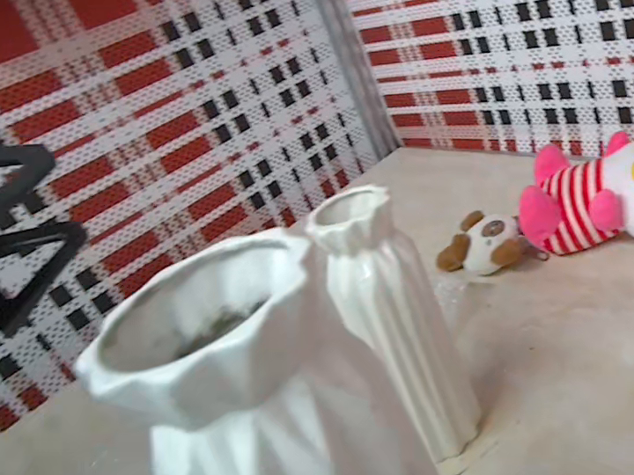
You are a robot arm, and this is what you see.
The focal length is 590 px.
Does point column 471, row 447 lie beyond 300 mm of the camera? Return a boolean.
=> True
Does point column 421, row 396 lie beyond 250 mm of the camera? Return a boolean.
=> True
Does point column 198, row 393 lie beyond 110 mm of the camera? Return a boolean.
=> True
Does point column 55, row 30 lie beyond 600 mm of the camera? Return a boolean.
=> True
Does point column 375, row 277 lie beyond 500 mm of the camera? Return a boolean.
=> False
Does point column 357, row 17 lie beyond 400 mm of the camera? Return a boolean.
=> True
